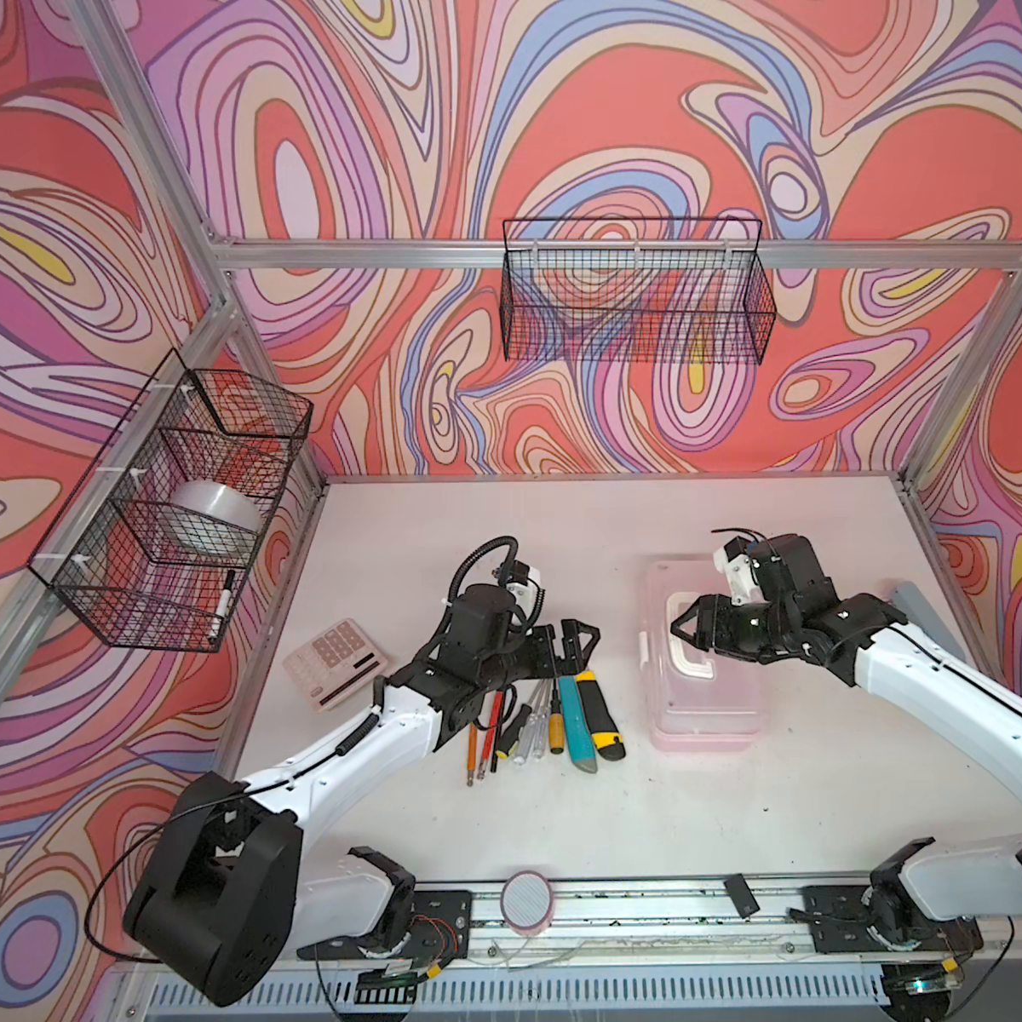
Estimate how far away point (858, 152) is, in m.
0.85
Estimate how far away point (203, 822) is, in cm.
42.1
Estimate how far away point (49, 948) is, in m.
0.64
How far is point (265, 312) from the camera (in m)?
1.00
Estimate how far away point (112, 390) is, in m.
0.74
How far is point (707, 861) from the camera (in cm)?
79.8
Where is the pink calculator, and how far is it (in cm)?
(336, 662), 95.1 cm
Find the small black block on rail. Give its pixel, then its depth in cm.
(745, 904), 76.4 cm
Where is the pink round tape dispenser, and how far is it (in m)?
(528, 904), 0.715 m
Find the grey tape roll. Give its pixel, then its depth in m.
(210, 500), 0.755 m
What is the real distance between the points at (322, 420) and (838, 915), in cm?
112.7
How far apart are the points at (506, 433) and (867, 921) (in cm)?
94.2
